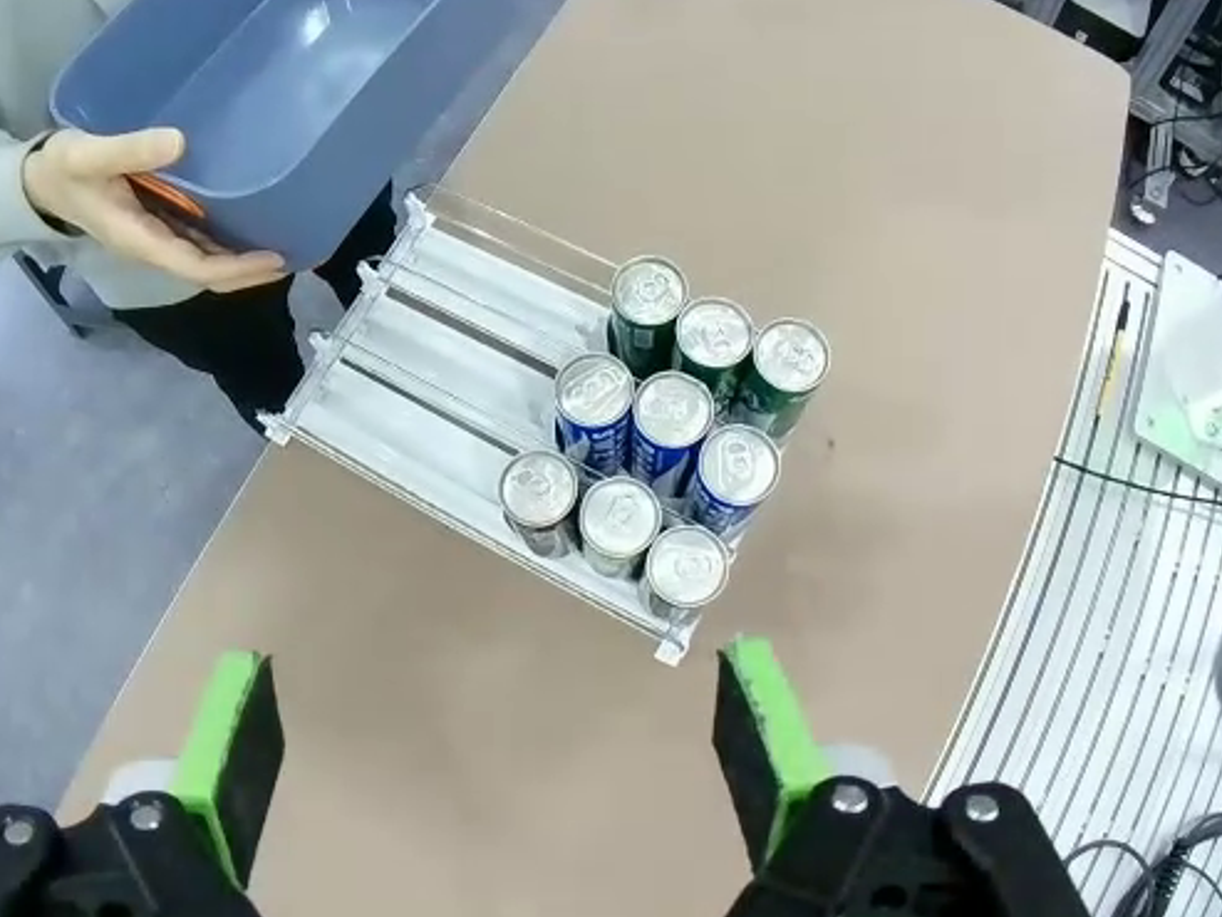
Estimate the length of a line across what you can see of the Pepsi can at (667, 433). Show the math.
Real size ≈ 4.4 cm
Opposite edges: (633, 418), (697, 447)
Apparent size = √((697 - 633)² + (447 - 418)²) = 70 px
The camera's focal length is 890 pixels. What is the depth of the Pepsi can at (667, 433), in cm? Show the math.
Depth = focal length × real size / apparent size = 890 × 4.4 / 70 = 55.9 cm
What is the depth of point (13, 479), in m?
1.726
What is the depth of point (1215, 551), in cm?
71.4
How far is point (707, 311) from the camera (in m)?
0.579
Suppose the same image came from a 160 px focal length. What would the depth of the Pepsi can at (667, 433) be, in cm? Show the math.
Depth = focal length × real size / apparent size = 160 × 4.4 / 70 = 10.1 cm
